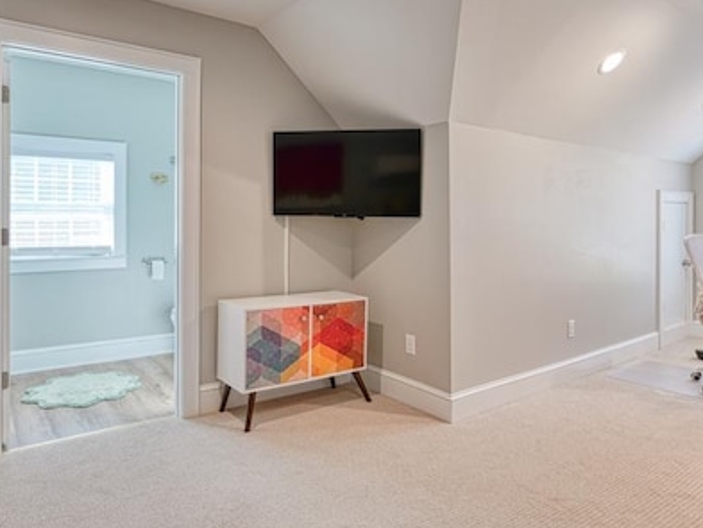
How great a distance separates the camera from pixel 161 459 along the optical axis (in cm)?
282

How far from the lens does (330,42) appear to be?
10.6 feet

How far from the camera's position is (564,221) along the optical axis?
4.13 m

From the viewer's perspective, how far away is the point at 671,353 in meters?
5.13

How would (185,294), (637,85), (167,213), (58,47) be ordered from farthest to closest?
(167,213)
(637,85)
(185,294)
(58,47)

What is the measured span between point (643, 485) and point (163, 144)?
4430mm

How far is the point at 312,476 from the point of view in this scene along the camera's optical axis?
2657 mm

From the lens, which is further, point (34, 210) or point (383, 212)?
point (34, 210)

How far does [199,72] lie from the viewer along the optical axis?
10.6 ft

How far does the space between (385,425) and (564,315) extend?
5.79 feet

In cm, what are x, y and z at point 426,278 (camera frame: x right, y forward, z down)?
(49, 349, 9)

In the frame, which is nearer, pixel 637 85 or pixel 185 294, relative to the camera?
pixel 185 294

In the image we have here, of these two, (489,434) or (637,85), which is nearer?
(489,434)

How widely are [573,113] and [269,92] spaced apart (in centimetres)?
219

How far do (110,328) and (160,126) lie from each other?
1.91 m

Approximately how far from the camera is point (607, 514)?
7.83ft

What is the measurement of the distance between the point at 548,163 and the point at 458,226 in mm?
1131

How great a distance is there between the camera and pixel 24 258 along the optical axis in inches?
167

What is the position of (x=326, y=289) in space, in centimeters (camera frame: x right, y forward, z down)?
(-19, 398, 18)

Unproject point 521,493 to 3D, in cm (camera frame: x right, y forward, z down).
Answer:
(78, 255, 105)

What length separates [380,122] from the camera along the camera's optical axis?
3.67 meters

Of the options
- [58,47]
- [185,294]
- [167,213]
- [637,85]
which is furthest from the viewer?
[167,213]

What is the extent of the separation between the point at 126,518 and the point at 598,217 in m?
3.99
